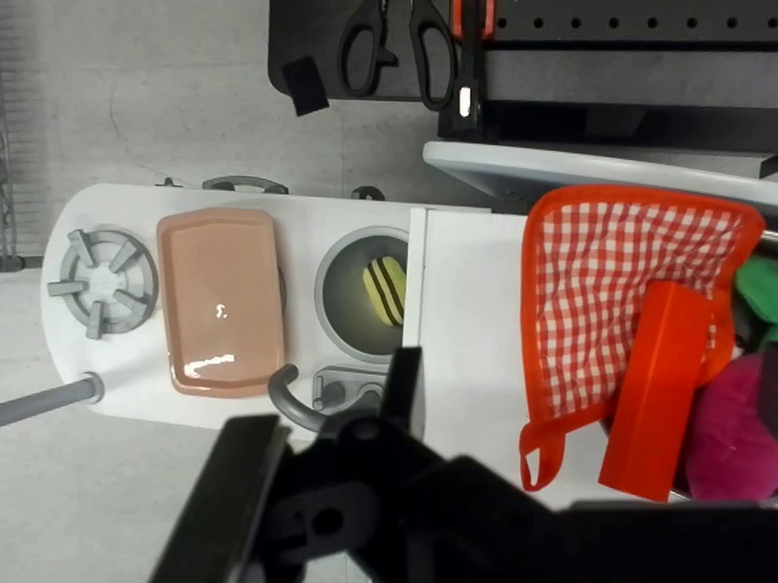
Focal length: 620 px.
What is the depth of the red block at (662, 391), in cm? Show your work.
True span ≈ 3.1 cm
Edge pixels: (623, 380), (692, 400)
Span in the image = √((692 − 623)² + (400 − 380)²) = 72 px
Depth = focal length × true span ÷ span in the image = 620 × 3.1 ÷ 72 = 26.7 cm
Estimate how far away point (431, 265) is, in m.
0.345
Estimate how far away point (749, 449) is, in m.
0.247
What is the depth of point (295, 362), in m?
0.764
